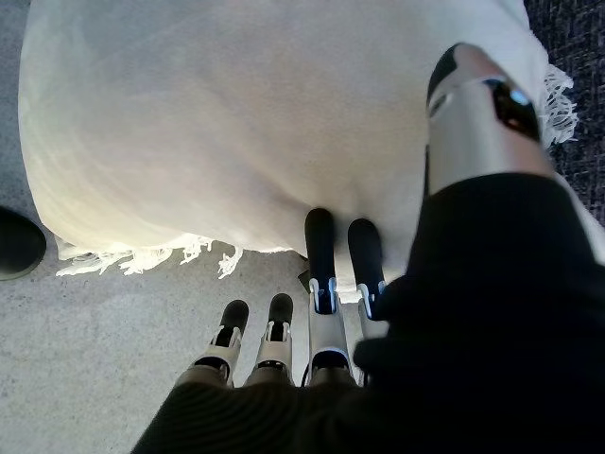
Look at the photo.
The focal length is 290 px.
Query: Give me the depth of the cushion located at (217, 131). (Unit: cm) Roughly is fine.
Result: The camera is 11 centimeters from the cushion located at (217, 131).
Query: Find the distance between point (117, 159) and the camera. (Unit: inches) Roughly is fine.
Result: The depth is 6 inches.
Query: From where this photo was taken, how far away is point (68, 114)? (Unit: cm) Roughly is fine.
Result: Estimated at 15 centimeters.
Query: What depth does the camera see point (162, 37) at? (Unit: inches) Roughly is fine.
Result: It's 4 inches away.
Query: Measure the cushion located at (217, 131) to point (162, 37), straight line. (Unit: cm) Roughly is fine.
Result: Roughly 4 centimeters.
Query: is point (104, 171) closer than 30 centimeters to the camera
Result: Yes
